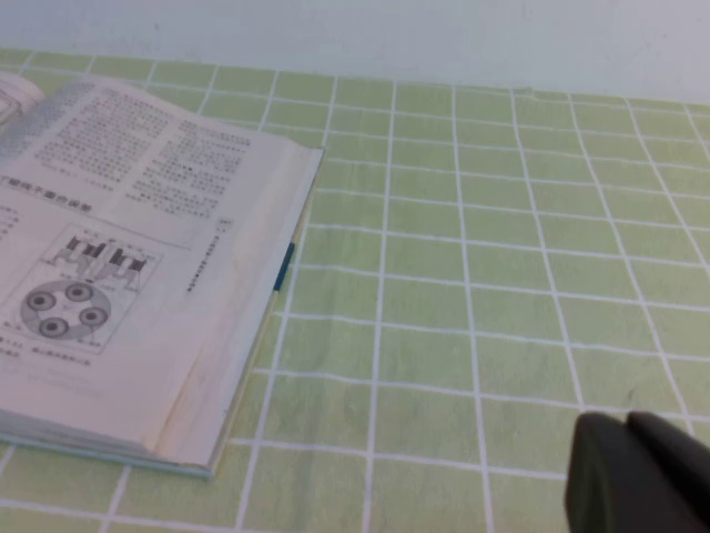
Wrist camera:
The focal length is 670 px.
the spot at pixel (324, 57) distance from lens:
55.6 cm
the spot at pixel (419, 443) distance to camera:
29.4 cm
distance between the spot at pixel (324, 57) and the spot at pixel (236, 235):
23.9 cm
distance from camera to the spot at pixel (272, 202):
41.5 cm
spatial distance the spot at pixel (396, 140) to the spot at pixel (280, 214):
13.1 cm
estimated depth of the spot at pixel (396, 140):
49.4 cm
depth to the spot at pixel (236, 235):
38.3 cm
the spot at pixel (280, 214) camera range:
40.9 cm
